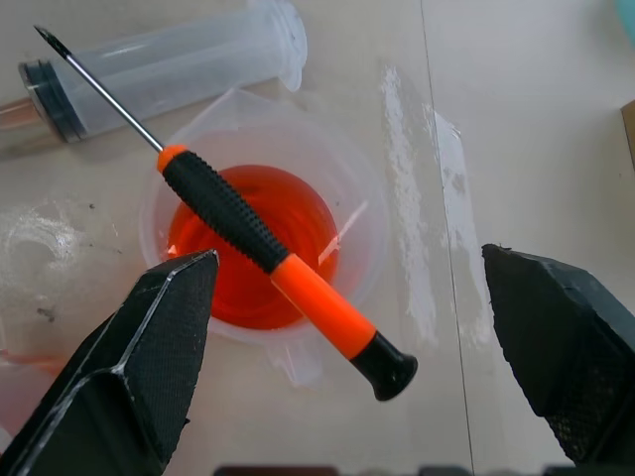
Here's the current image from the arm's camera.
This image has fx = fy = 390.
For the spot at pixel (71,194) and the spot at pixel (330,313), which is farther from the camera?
The spot at pixel (71,194).
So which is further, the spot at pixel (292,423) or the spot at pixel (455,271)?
The spot at pixel (455,271).
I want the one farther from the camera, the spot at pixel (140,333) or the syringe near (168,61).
The syringe near (168,61).
